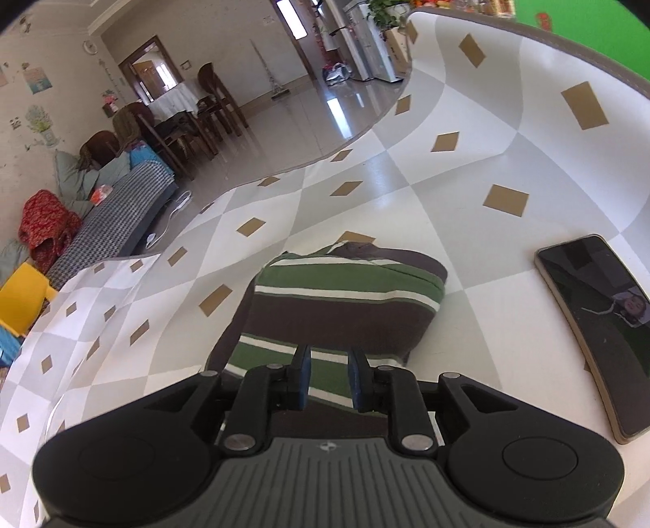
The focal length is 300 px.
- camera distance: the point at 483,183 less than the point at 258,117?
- yes
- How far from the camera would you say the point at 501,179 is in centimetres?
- ~28.5 cm
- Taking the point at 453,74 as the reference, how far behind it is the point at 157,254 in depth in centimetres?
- ~44.7 cm
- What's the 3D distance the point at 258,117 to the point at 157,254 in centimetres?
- ~288.6 cm
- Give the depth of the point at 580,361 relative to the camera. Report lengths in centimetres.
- ~13.7 cm
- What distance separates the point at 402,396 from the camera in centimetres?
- ~7.7 cm
